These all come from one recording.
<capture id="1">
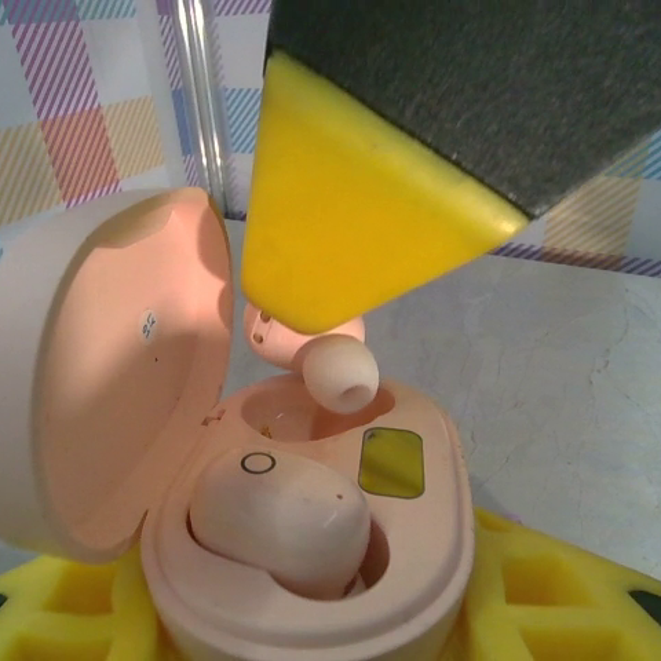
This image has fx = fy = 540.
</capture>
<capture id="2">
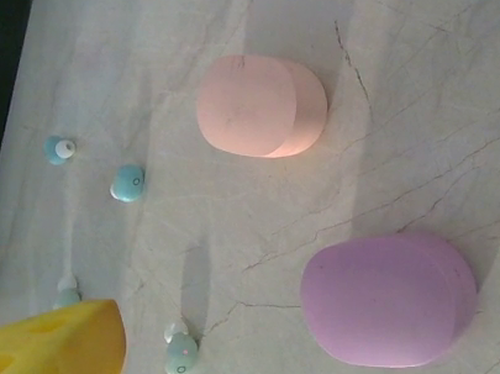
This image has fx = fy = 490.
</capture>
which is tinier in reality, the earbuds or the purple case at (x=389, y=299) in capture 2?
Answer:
The earbuds.
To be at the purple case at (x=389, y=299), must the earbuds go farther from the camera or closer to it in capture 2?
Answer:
Closer.
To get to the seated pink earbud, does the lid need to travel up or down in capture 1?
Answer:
Down.
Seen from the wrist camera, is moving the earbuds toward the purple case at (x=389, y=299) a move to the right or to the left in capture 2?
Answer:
Right.
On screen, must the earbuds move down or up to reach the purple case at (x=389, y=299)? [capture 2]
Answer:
Down.
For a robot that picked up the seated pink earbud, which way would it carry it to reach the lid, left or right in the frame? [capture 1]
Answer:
Left.
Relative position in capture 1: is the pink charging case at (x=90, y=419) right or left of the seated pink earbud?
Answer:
Left.
